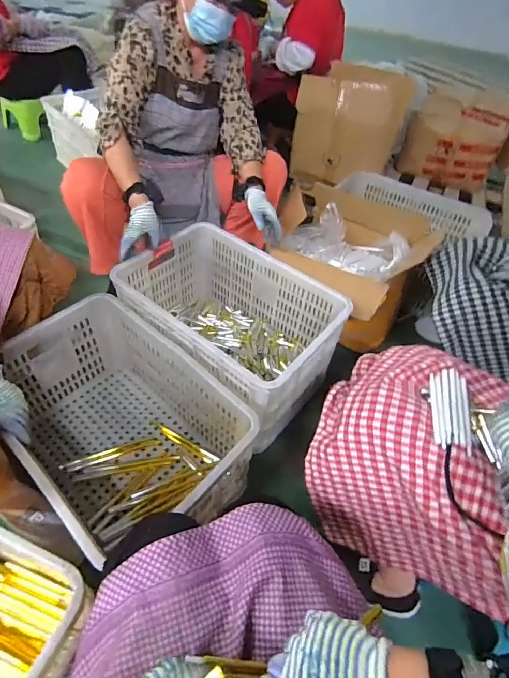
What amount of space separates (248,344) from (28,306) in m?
0.556

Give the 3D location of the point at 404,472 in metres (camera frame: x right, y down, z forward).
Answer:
(0.235, 0.209, 0.642)

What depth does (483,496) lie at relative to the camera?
600 mm

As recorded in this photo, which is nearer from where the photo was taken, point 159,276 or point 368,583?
point 368,583

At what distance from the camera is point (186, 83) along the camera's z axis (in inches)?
42.81

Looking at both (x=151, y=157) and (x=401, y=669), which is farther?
(x=151, y=157)

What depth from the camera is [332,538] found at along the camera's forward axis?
0.817m

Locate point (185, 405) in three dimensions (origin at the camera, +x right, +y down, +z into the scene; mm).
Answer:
(-169, 161, 964)

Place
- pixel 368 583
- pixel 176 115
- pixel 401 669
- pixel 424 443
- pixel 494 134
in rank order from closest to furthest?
1. pixel 401 669
2. pixel 424 443
3. pixel 368 583
4. pixel 176 115
5. pixel 494 134

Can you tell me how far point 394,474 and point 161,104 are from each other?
1.049 metres

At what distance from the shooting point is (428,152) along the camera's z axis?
1.721 m

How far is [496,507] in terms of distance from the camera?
1.938ft

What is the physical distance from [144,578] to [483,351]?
83.0cm

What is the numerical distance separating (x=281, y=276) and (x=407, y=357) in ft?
1.368

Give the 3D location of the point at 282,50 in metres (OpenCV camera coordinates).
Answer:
(0.115, -1.221, 1.627)

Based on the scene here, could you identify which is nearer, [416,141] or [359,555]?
[359,555]

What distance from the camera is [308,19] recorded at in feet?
5.032

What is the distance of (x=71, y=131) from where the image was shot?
65.87 inches

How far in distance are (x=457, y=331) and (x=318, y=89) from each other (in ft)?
3.466

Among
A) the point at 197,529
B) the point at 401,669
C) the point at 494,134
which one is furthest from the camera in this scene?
the point at 494,134

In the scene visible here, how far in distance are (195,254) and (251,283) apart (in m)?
0.196

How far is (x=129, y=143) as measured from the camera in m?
1.010

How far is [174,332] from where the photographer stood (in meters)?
0.897
